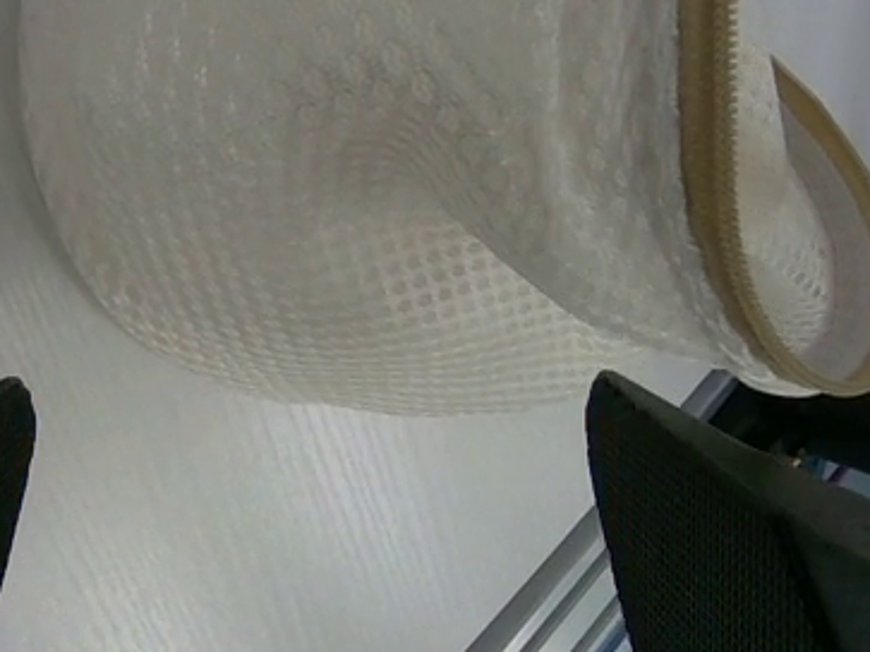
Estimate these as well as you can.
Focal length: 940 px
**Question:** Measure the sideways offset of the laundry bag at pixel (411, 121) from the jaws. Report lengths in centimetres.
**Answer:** Right by 1.4 centimetres

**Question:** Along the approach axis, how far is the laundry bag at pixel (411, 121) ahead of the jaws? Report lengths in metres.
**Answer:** 0.009 metres

